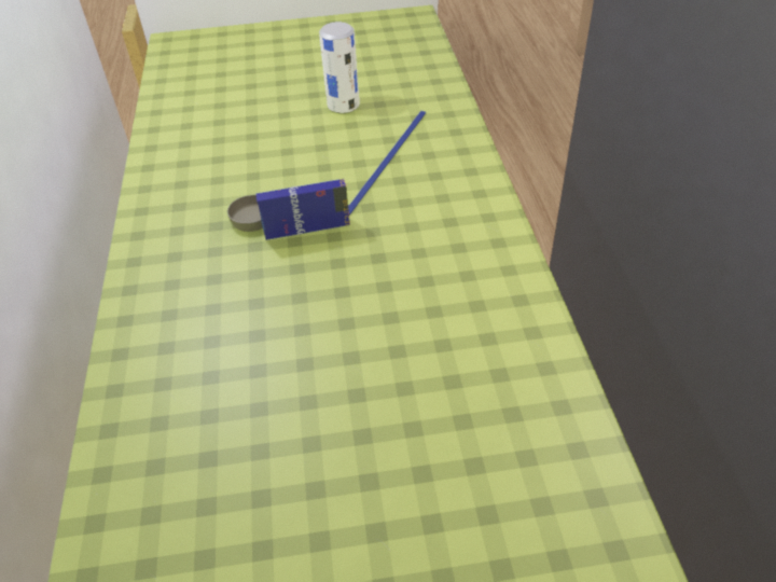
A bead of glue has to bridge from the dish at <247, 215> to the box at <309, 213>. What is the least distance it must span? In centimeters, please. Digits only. 0.5
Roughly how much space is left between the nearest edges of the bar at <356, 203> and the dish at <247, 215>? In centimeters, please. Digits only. 9.7
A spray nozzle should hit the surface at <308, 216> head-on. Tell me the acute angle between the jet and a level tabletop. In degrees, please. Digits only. 0
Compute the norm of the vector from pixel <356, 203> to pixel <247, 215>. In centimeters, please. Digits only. 15.2
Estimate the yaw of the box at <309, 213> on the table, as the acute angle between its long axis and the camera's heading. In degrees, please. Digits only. 79
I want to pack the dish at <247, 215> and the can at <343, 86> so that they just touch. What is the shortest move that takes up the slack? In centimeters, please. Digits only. 24.9
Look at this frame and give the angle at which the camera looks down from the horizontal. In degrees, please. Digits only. 46
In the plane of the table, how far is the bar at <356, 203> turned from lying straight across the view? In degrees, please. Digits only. 66
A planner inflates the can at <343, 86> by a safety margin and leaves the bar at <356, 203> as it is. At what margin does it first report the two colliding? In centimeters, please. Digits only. 10.0
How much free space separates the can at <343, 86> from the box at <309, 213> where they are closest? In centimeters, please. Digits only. 26.2
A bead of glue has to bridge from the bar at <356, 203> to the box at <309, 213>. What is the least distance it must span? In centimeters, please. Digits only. 0.5
